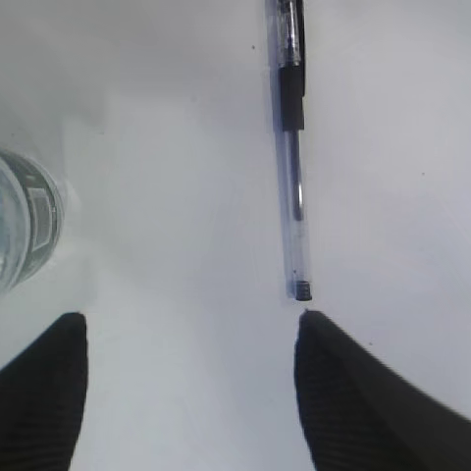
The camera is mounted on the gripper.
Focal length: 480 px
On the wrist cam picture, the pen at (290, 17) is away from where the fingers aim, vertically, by 80 millimeters up.
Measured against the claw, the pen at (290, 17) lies right.
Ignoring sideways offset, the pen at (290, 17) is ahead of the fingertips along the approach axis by 153 millimeters.
